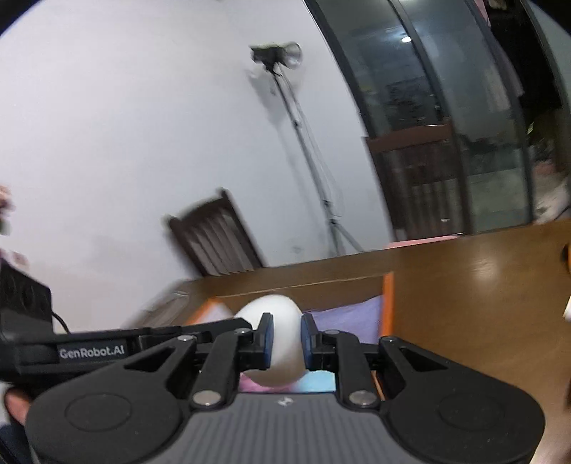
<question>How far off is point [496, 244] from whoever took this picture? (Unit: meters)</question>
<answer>0.387 meters, roughly.</answer>
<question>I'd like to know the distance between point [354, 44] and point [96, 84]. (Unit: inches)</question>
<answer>I get 63.7 inches.</answer>
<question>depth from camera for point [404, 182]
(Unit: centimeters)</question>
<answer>The camera is 108.1 centimeters from point [404, 182].</answer>
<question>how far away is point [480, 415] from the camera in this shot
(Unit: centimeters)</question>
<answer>The depth is 3.9 centimeters.</answer>
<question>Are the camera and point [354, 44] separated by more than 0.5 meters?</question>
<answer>yep</answer>
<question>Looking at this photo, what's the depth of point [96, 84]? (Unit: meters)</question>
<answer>I'd say 0.658 meters.</answer>
